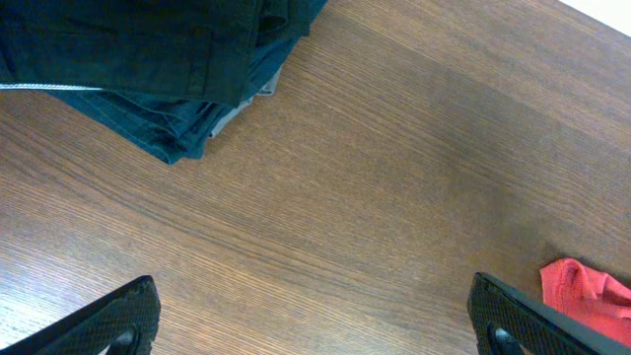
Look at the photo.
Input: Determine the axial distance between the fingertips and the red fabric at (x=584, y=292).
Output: 17.3 centimetres along the approach axis.
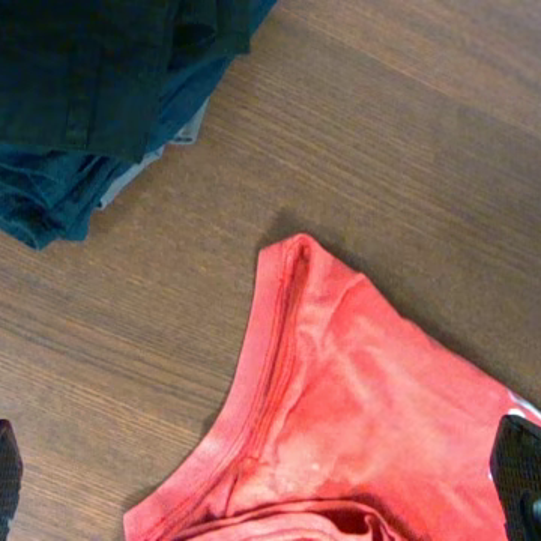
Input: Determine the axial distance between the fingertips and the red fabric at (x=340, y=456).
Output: 14.9 centimetres along the approach axis.
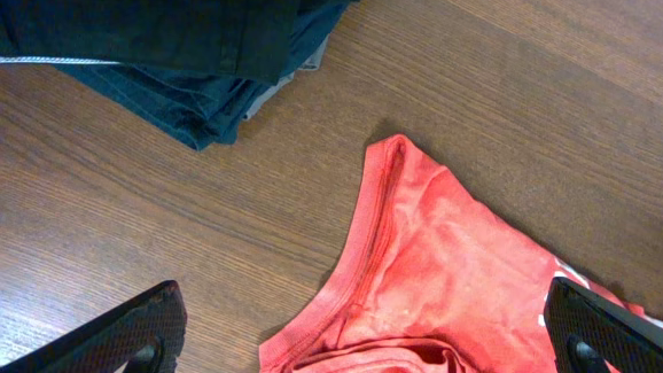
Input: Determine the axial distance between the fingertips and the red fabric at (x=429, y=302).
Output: 15.1 centimetres along the approach axis.
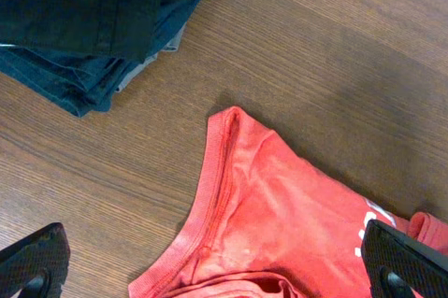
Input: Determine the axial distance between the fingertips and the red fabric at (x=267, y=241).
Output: 15.1 centimetres along the approach axis.
